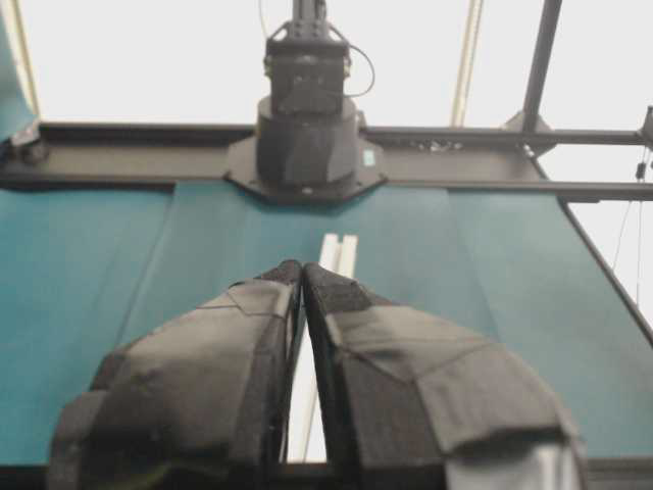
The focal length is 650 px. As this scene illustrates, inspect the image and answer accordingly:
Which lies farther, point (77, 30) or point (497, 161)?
point (77, 30)

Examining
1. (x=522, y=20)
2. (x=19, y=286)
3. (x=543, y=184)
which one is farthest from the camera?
(x=522, y=20)

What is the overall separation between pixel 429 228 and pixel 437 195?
7.8 centimetres

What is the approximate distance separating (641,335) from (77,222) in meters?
0.556

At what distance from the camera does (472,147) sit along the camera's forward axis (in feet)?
2.915

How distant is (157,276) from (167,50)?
1.881 feet

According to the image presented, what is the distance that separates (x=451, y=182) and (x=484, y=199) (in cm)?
4.4

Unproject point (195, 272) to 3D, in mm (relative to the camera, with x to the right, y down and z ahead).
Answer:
(-110, 29, 596)

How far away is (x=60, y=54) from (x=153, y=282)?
648 millimetres

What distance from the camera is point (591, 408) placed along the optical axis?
0.468 metres

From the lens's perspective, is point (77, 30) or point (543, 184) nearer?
point (543, 184)

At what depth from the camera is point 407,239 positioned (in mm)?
654

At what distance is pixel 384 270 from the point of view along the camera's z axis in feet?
1.978

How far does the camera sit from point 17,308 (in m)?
0.559

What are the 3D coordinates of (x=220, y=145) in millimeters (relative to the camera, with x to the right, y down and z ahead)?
(-125, -127, 868)

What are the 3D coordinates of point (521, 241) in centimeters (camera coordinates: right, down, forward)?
(21.5, 0.1, 67.3)

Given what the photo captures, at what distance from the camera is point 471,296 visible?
57.2 centimetres

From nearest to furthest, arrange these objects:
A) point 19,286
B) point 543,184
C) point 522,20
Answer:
point 19,286 < point 543,184 < point 522,20

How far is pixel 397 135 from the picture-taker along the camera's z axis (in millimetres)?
890

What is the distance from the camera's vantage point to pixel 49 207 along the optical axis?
0.717 m

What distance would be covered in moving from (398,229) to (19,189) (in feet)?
1.441

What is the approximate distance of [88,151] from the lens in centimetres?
84.6

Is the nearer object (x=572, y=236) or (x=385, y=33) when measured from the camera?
(x=572, y=236)
